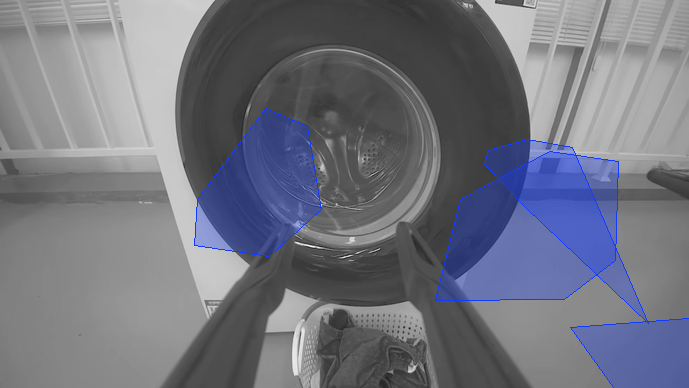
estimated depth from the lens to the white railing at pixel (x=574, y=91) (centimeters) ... 126.6
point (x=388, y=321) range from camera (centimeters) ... 63.0
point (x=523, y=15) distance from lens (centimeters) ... 35.3
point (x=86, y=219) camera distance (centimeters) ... 97.2
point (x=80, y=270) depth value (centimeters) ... 74.5
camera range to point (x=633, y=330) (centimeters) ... 76.7
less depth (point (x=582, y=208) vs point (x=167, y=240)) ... point (x=167, y=240)
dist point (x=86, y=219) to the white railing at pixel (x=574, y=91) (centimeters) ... 226.8
